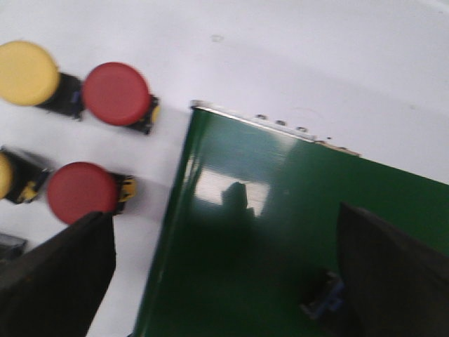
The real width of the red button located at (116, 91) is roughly 0.038m.
